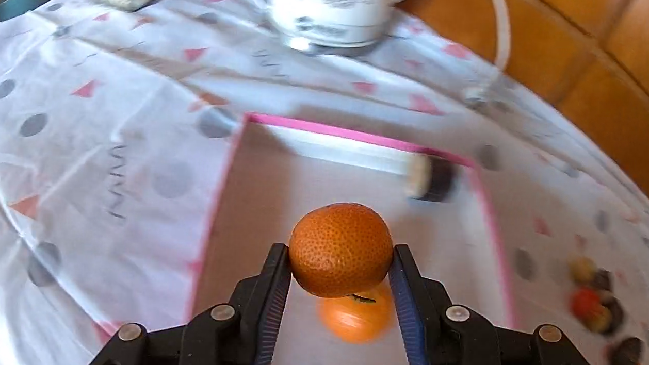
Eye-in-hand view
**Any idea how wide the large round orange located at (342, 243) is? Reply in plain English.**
Edge to edge, the large round orange located at (342, 243) spans 1.4 in.

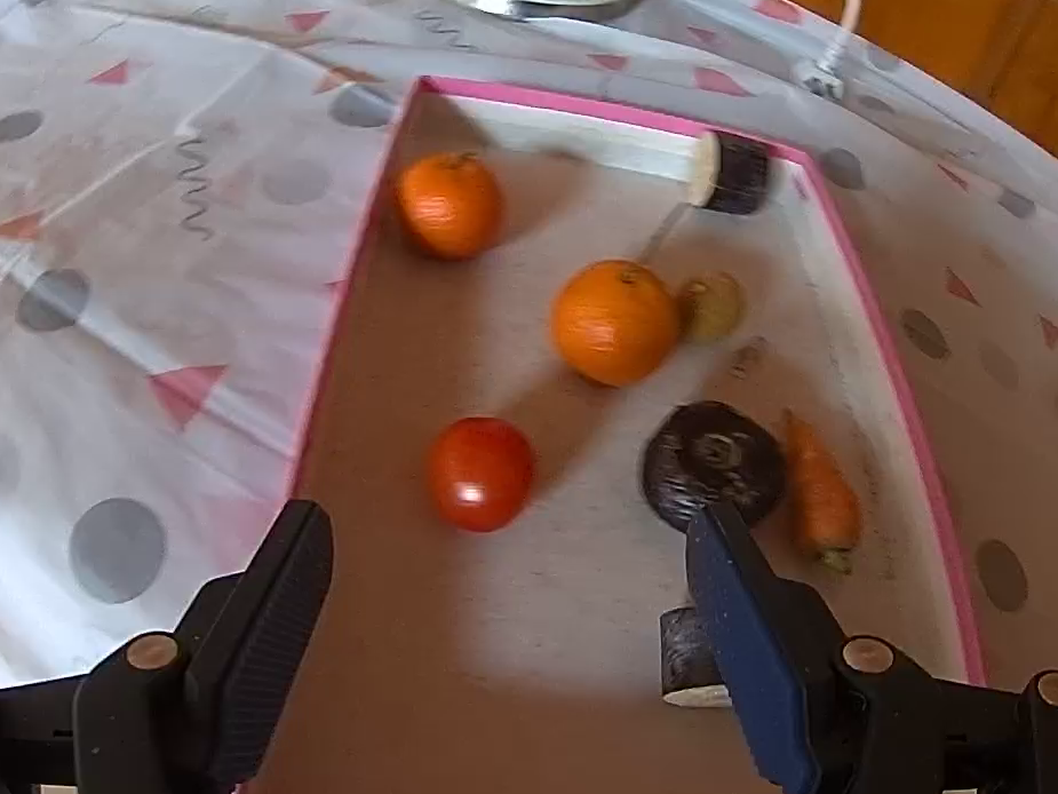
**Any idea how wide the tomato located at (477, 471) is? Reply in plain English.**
Edge to edge, the tomato located at (477, 471) spans 1.1 in.

